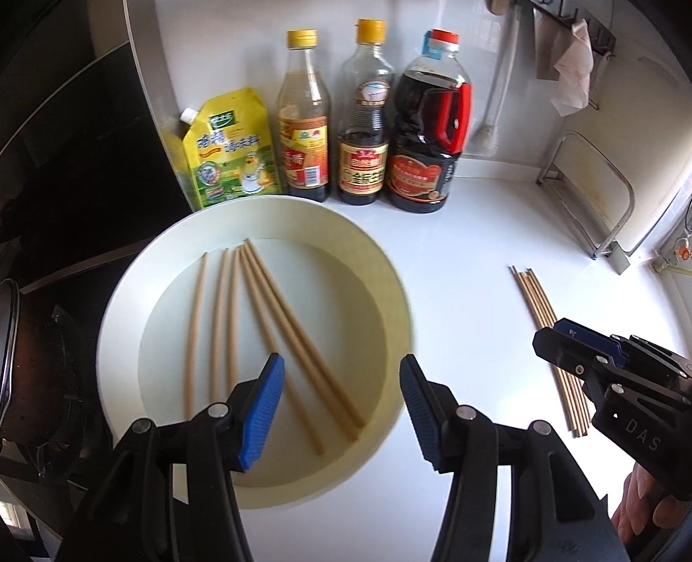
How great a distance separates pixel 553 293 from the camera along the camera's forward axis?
30.8 centimetres

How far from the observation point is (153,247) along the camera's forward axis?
0.237 m

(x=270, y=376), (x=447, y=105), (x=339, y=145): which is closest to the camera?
(x=270, y=376)

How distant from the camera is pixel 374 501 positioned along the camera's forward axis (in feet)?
0.587

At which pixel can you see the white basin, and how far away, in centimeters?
[387,278], 23.4 centimeters

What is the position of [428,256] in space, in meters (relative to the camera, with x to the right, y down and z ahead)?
(0.106, -0.032, 0.335)

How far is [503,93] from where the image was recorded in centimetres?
30.1

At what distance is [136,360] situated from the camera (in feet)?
0.704

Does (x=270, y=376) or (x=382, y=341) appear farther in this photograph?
(x=382, y=341)

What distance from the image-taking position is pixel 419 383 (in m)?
0.094

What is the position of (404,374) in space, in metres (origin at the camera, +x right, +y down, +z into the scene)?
(0.025, 0.040, 0.110)

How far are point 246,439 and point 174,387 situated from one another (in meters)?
0.204

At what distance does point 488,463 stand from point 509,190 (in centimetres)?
53.0

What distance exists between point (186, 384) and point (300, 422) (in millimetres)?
114

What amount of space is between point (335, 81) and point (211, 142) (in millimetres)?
182

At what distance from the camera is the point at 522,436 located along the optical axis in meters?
0.062

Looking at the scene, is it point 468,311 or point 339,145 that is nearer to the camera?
point 468,311

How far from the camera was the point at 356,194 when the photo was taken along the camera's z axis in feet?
1.192
